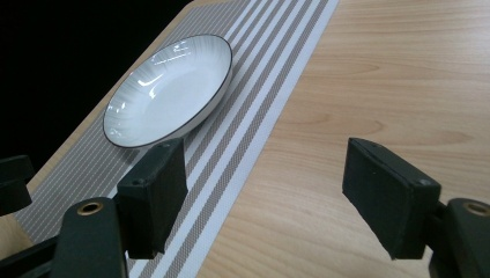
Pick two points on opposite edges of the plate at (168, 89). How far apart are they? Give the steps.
Physical size ≈ 17.0 cm
Edges: (110, 140), (229, 47)
Size in pixels = √((229 − 110)² + (140 − 47)²) = 151 px
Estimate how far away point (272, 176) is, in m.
0.205
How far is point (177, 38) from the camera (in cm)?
43.2
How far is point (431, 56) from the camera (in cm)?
20.9
